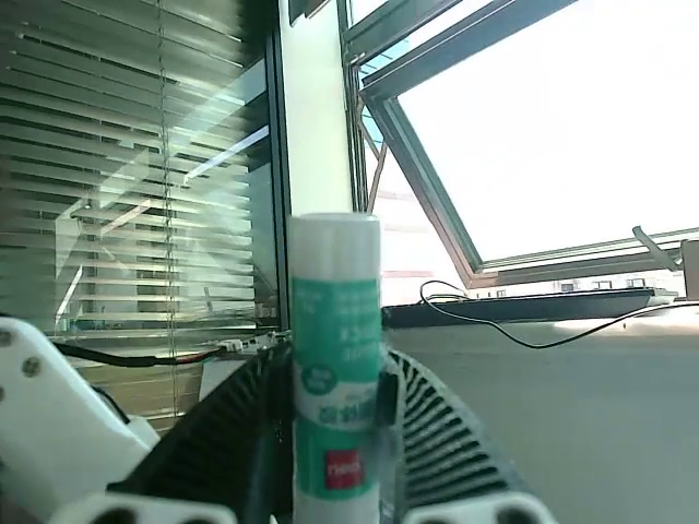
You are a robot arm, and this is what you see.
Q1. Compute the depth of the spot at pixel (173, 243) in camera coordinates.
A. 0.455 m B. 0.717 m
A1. B.

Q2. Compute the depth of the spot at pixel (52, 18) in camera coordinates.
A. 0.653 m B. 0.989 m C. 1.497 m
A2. A.

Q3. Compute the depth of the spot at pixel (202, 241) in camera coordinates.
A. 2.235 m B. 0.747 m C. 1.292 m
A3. B.

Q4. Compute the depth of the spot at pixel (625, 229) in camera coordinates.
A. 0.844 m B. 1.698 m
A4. A.

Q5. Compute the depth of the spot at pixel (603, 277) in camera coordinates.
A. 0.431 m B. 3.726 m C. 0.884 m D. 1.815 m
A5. C.

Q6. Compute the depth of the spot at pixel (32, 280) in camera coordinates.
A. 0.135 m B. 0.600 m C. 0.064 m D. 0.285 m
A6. B.

